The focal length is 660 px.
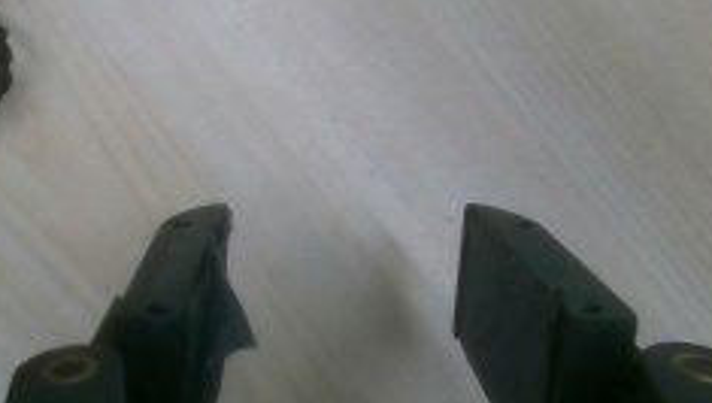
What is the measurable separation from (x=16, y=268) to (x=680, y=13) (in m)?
0.141

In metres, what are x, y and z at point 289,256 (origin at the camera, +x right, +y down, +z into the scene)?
(-0.013, 0.010, 0.122)

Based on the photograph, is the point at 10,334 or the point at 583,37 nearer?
the point at 10,334

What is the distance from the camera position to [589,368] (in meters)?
0.070

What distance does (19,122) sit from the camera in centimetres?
11.3

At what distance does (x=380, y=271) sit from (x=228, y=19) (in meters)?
0.056

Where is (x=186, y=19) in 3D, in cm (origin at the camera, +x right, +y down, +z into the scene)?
(-3.2, -3.5, 12.3)

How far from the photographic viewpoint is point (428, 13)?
13.4cm

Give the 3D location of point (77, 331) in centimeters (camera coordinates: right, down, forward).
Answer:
(-5.0, 2.3, 11.2)

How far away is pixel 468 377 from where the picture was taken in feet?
0.417

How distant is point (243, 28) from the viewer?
0.412 ft

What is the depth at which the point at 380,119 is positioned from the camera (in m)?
0.130

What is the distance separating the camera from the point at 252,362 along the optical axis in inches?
4.66

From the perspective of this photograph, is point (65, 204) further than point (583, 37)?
No

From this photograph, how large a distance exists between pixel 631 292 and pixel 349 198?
0.199 feet

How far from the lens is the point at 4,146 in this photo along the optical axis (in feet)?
0.369

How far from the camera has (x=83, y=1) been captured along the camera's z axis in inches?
4.66

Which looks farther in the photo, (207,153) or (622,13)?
(622,13)

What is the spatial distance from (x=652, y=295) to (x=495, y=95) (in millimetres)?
51

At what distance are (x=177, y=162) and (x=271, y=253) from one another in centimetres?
2.4

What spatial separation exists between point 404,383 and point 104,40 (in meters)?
0.085
